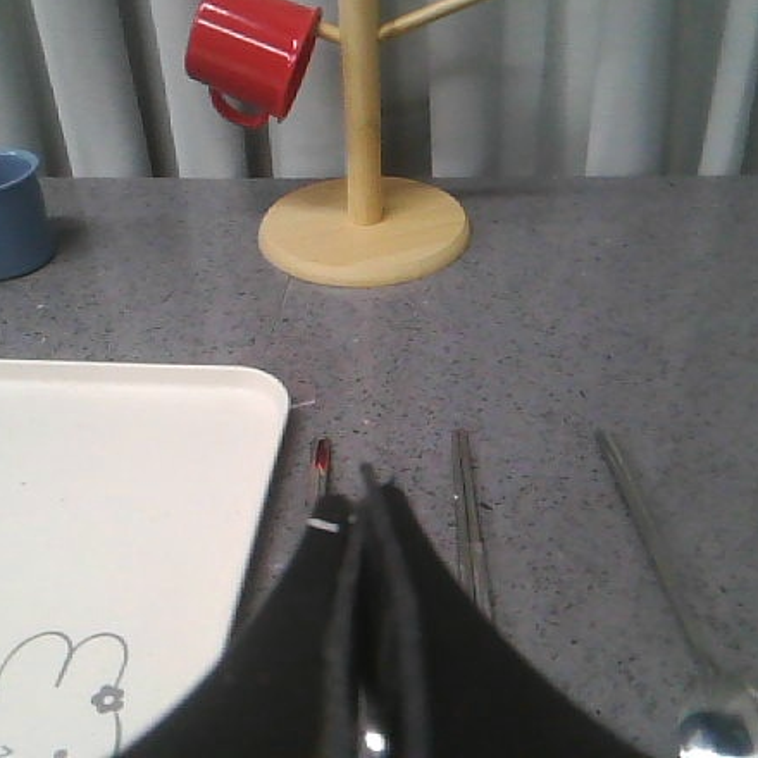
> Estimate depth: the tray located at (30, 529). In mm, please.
Roughly 380 millimetres.
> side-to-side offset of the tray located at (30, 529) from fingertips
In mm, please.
146 millimetres left.
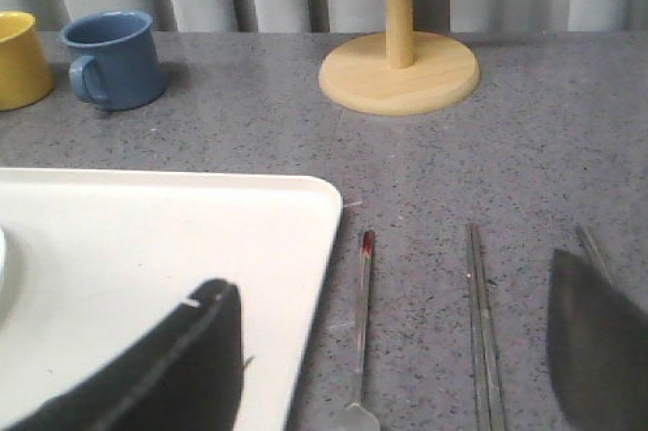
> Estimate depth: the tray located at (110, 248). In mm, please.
Roughly 417 millimetres.
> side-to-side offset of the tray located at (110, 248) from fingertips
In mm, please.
183 millimetres left.
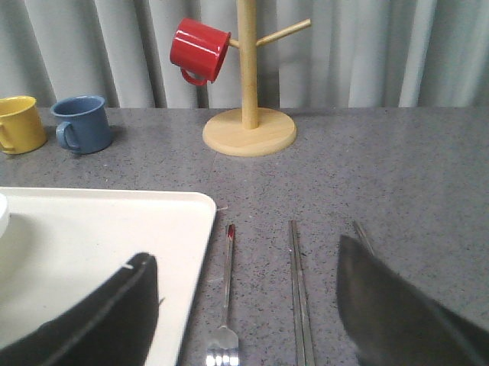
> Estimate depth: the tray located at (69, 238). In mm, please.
Roughly 411 millimetres.
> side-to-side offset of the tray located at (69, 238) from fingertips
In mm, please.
193 millimetres left.
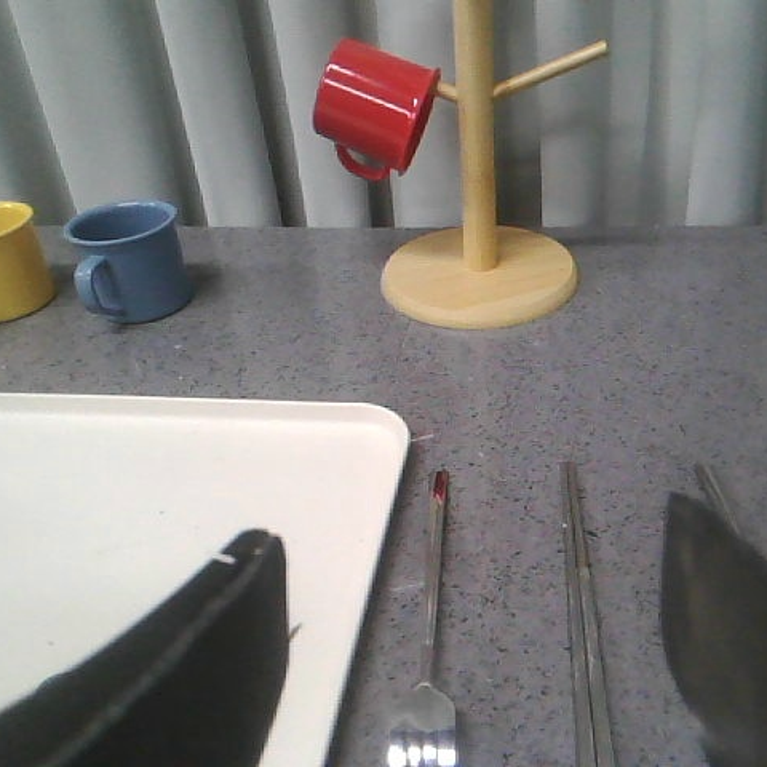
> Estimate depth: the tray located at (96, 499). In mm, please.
Roughly 412 millimetres.
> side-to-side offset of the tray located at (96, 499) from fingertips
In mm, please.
196 millimetres left.
